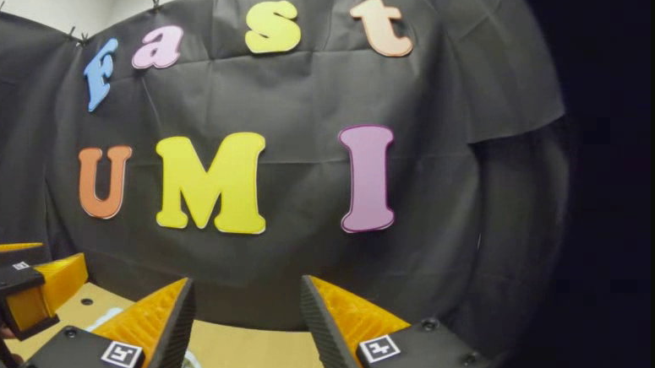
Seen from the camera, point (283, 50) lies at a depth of 85 cm.
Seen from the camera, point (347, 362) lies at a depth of 8 cm.
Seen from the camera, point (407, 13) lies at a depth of 88 cm.
